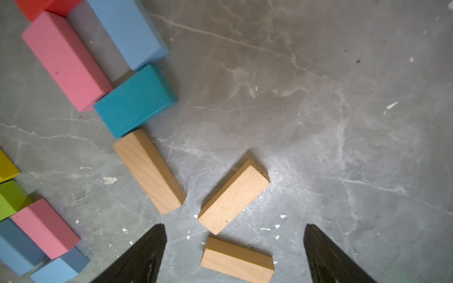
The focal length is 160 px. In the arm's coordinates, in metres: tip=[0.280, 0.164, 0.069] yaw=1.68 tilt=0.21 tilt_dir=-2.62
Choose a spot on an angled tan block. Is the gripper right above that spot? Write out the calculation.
Angled tan block: pixel (233, 198)
Where the gripper would land: (236, 187)
Offset right in the picture ≈ -0.003 m
Offset up in the picture ≈ -0.010 m
Picture right, in the arm's axes = (cos(yaw), sin(yaw)) = (cos(1.68), sin(1.68)) = (-0.109, 0.994)
Picture up, in the arm's axes = (-sin(yaw), cos(yaw)) = (-0.994, -0.109)
Move = offset right · picture right + offset up · picture up = -0.003 · (-0.109, 0.994) + (-0.010) · (-0.994, -0.109) = (0.010, -0.002) m
New position = tip + move = (0.280, 0.164) + (0.010, -0.002) = (0.290, 0.162) m
Distance to move = √(0.010² + (-0.002)²) = 0.010 m
Lined up (within 0.02 m)? 0.010 < 0.02, so yes
